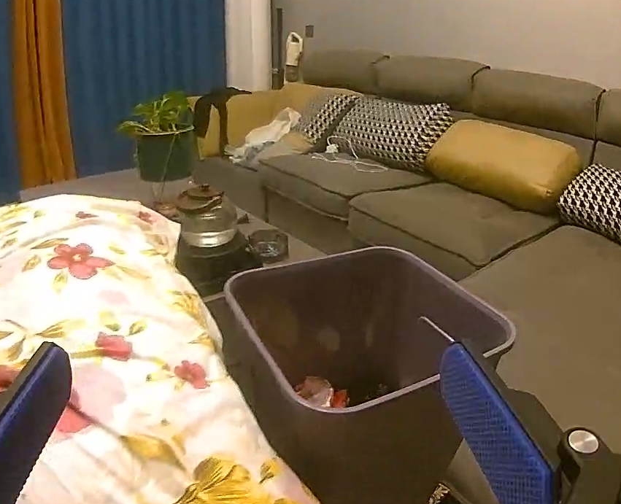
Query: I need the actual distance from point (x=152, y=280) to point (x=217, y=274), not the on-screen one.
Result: about 56.0 cm
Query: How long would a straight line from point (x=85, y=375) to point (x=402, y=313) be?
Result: about 38.5 cm
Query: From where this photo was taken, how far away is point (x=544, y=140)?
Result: about 161.2 cm
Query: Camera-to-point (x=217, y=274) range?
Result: about 99.9 cm
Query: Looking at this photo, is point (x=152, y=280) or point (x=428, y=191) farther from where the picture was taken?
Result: point (x=428, y=191)
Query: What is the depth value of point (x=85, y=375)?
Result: about 27.1 cm
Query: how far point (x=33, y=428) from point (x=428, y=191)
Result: about 179.5 cm
